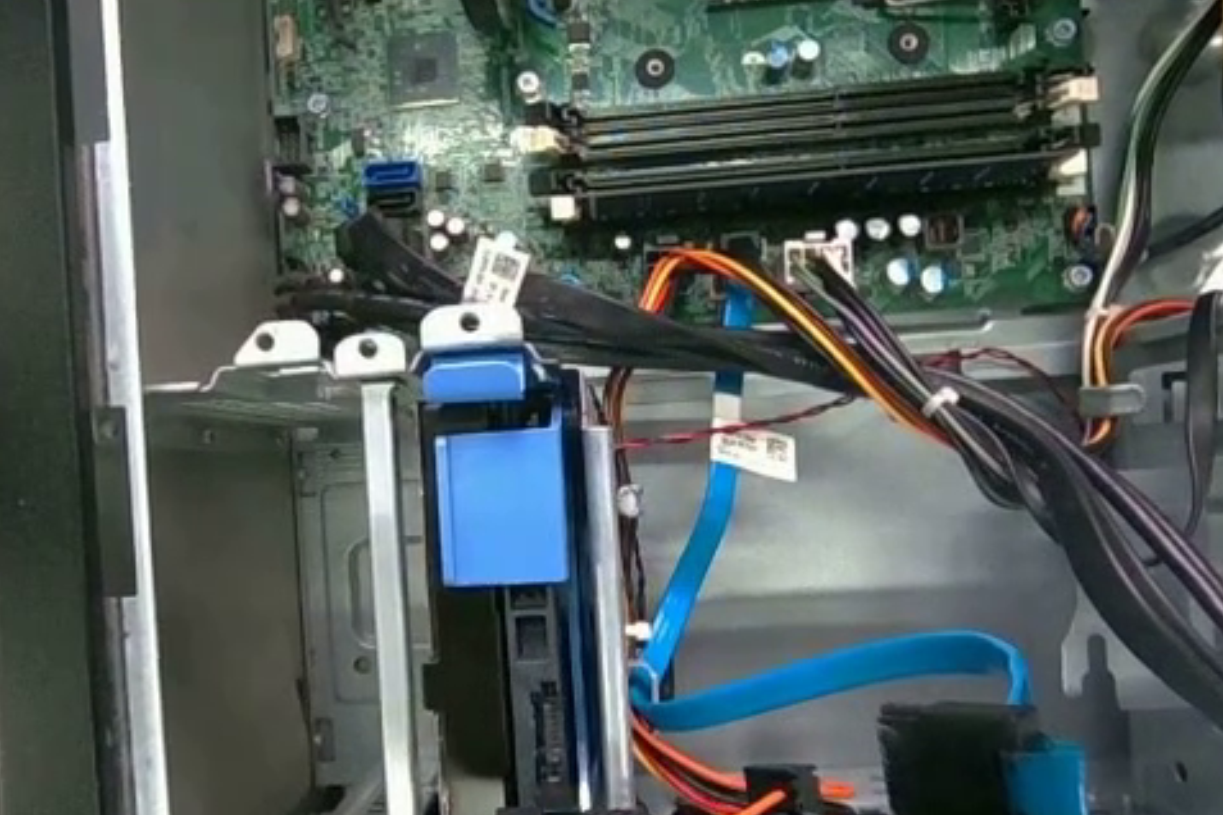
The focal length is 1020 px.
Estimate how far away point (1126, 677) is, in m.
0.26
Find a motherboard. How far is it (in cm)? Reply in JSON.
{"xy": [603, 49], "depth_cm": 31.2}
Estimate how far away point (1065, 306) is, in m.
0.30
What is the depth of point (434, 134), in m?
0.32
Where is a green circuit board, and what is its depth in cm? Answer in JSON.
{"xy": [388, 75], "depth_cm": 31.9}
